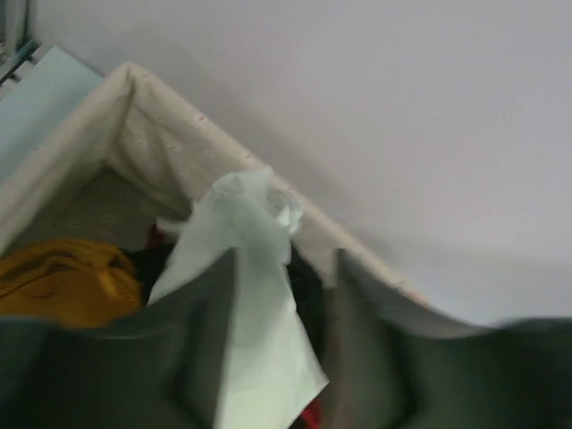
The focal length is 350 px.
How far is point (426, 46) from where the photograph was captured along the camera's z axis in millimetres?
262

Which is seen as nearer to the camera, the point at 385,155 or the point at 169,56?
the point at 169,56

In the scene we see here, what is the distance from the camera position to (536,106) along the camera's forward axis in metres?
0.277

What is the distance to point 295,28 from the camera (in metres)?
0.279

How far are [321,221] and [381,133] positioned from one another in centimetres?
11.3

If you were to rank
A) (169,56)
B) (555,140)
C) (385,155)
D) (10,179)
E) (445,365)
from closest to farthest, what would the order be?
1. (445,365)
2. (10,179)
3. (555,140)
4. (169,56)
5. (385,155)

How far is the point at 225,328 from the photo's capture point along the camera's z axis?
117 mm

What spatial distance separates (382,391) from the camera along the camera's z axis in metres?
0.074

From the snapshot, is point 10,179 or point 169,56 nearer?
point 10,179

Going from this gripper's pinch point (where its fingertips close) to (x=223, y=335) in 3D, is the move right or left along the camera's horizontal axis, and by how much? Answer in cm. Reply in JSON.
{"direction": "left", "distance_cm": 2.0}

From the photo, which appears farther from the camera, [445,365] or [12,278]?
[12,278]

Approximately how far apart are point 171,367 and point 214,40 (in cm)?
31.4

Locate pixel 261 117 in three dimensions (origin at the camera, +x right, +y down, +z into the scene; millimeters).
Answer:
(-30, -110, 383)

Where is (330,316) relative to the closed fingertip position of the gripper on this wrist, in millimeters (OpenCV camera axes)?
(49, 97, 252)

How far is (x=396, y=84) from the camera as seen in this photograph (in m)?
0.297

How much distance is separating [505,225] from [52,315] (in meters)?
0.478

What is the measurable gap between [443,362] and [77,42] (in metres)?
0.439

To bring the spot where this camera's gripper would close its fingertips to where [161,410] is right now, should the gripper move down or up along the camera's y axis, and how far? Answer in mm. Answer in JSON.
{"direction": "down", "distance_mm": 20}

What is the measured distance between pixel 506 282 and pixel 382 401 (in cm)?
58.2

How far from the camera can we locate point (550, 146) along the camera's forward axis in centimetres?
30.5

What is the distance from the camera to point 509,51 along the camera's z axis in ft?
0.809

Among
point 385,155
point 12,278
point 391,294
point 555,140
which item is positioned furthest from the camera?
point 385,155

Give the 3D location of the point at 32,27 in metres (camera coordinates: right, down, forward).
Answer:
(-0.245, -0.182, 0.332)

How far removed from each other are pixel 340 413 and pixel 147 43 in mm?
412

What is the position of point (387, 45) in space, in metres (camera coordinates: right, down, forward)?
(0.076, -0.134, 0.269)

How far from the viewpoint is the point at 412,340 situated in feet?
0.186

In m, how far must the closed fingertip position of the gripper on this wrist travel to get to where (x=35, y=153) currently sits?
0.160
